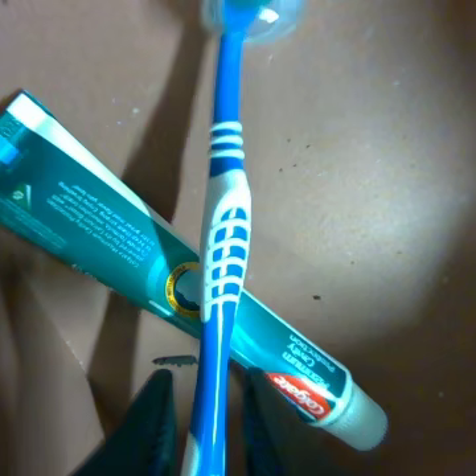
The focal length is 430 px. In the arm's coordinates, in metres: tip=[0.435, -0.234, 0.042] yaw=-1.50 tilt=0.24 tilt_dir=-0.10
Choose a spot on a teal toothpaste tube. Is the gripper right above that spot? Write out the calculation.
Teal toothpaste tube: pixel (28, 177)
Spot straight below the gripper: (209, 389)
Offset right in the picture ≈ -0.047 m
Offset up in the picture ≈ 0.044 m
Picture right, in the arm's axes = (cos(yaw), sin(yaw)) = (cos(-1.50), sin(-1.50)) = (0.071, -0.997)
Picture up, in the arm's axes = (-sin(yaw), cos(yaw)) = (0.997, 0.071)
Move = offset right * picture right + offset up * picture up = -0.047 * (0.071, -0.997) + 0.044 * (0.997, 0.071) = (0.041, 0.050) m
Target = tip + move = (0.435, -0.234) + (0.041, 0.050) = (0.476, -0.184) m
Distance to move = sqrt(0.041^2 + 0.050^2) = 0.065 m
Lined up (within 0.02 m)? 0.065 >= 0.02, so no
